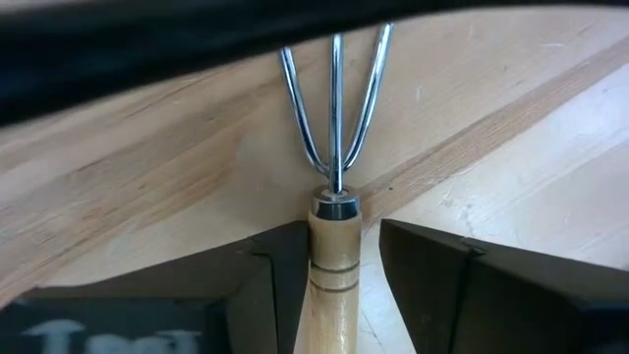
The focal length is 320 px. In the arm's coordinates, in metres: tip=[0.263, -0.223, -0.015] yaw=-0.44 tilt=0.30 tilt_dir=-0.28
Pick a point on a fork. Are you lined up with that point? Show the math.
Fork: pixel (334, 265)
Going straight down, the gripper lands at: (346, 235)
Error right in the picture ≈ -0.005 m
Error up in the picture ≈ -0.008 m
Picture right, in the arm's axes = (cos(yaw), sin(yaw)) = (cos(-0.44), sin(-0.44)) = (0.905, -0.426)
Picture up, in the arm's axes = (-sin(yaw), cos(yaw)) = (0.426, 0.905)
Move = error right × picture right + error up × picture up = -0.005 × (0.905, -0.426) + (-0.008) × (0.426, 0.905) = (-0.008, -0.005) m
Goal = tip + move = (0.263, -0.223) + (-0.008, -0.005) = (0.255, -0.228) m
Length of the move = √((-0.008)² + (-0.005)²) = 0.009 m
Lined up (within 0.02 m)? 0.009 < 0.02, so yes
